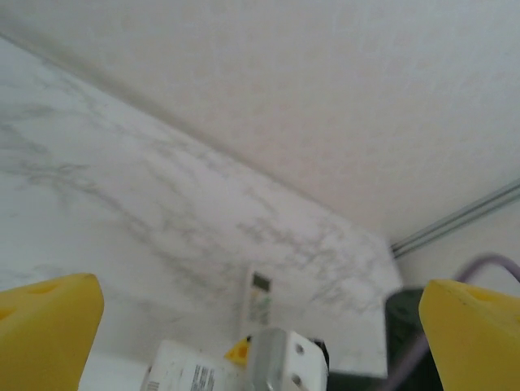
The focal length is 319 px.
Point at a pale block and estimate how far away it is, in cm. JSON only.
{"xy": [284, 358], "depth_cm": 21.0}
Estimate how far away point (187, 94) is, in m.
0.58
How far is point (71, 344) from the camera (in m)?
0.08
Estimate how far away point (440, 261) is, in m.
0.87
